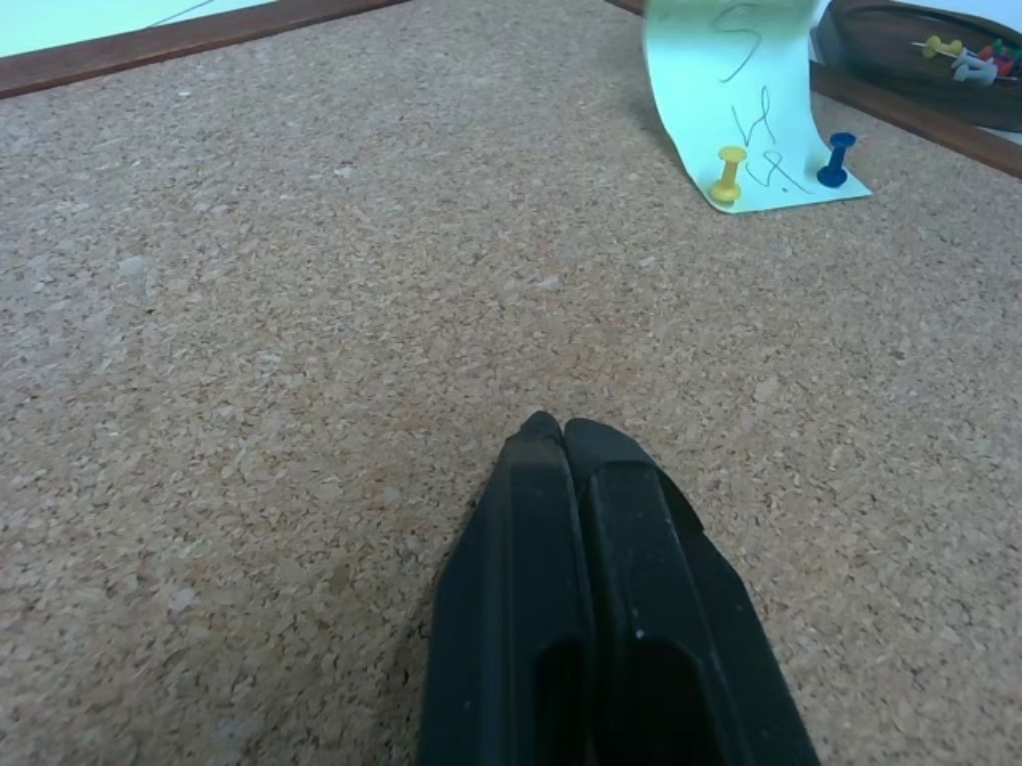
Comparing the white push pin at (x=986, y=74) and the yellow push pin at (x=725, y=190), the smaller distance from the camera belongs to the yellow push pin.
